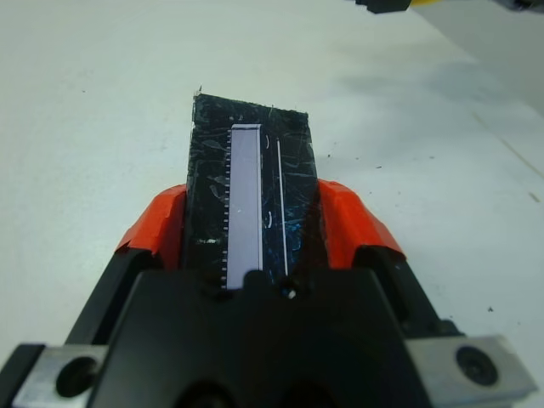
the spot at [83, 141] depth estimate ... 17.6 centimeters
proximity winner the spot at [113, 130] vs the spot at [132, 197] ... The spot at [132, 197]
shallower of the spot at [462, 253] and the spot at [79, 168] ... The spot at [462, 253]
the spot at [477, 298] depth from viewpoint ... 11.3 centimeters
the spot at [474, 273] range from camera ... 12.0 centimeters
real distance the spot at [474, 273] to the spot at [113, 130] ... 23.4 centimeters
